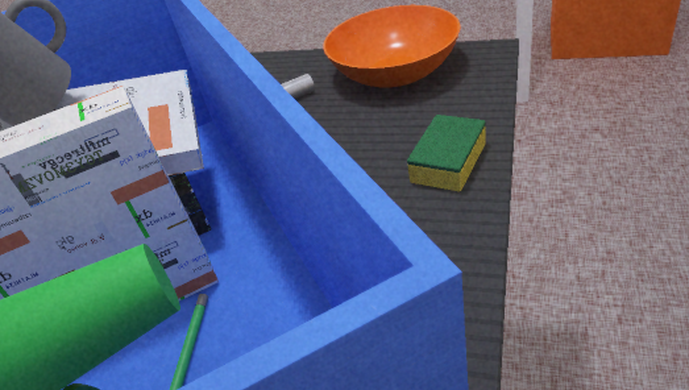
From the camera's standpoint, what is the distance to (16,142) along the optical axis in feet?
1.337

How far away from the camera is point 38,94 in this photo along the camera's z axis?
1.671 ft

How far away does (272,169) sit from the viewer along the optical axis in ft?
1.504

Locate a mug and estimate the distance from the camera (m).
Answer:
(4, 62), 0.479 m

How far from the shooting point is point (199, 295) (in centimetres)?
51.3

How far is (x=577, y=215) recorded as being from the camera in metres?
1.632

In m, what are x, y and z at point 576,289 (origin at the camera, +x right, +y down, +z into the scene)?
(0.611, 0.249, 1.436)

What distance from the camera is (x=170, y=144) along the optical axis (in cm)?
52.2

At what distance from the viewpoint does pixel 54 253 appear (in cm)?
44.3

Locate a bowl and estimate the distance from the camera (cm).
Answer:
(393, 44), 83.4 cm

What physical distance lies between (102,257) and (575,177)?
5.280ft

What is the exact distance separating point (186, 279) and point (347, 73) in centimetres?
36.1

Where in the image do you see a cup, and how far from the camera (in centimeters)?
(67,326), 29.4 centimeters

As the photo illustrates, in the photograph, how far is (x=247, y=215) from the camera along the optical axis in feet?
1.984

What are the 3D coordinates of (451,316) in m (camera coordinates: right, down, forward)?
(0.045, 0.051, 0.228)
